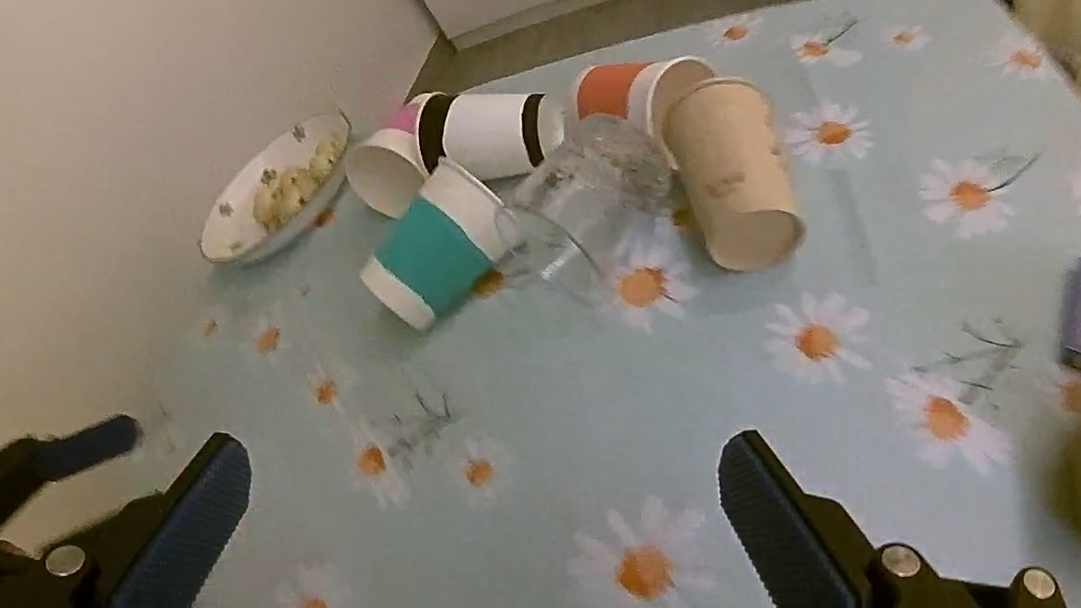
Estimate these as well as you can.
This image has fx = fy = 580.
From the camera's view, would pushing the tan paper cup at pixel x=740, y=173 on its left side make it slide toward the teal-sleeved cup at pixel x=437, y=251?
No
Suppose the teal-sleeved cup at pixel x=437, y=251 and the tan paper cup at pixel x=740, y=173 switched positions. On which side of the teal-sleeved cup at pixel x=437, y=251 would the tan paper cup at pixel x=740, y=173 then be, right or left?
Left
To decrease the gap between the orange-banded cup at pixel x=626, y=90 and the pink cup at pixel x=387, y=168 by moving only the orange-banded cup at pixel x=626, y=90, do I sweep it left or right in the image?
Left
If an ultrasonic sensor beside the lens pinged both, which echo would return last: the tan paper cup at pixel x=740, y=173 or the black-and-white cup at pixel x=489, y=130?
The black-and-white cup
